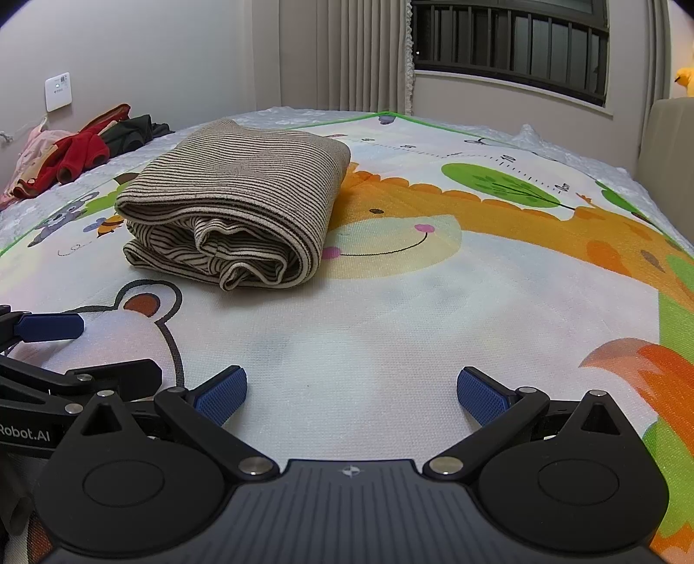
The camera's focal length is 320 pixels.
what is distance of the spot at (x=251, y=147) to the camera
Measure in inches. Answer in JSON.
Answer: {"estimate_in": 9.4}
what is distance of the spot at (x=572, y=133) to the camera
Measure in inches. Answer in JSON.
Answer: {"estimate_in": 54.7}
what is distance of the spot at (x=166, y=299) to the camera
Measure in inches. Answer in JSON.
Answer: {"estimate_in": 7.7}
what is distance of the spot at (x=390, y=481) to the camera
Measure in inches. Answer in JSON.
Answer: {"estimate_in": 2.0}
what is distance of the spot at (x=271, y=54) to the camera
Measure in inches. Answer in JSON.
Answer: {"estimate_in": 61.9}
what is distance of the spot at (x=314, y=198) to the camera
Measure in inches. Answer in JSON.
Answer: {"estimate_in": 8.2}
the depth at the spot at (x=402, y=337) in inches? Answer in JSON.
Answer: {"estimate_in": 6.7}
